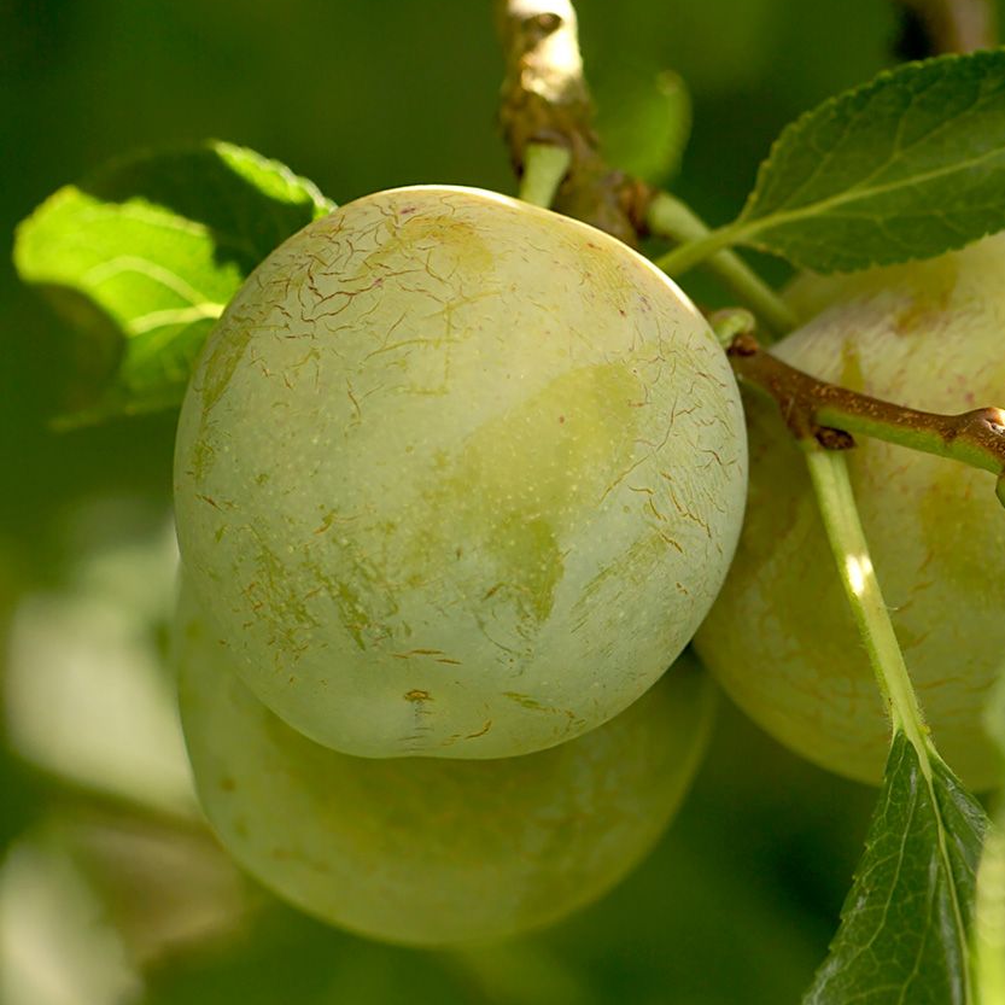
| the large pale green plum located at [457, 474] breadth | 3.8 cm |
